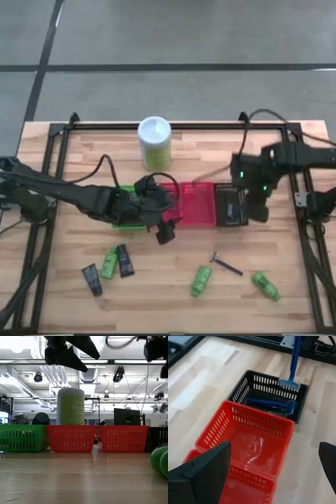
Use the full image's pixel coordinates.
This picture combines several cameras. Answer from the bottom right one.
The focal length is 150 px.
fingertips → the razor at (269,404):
259 millimetres.
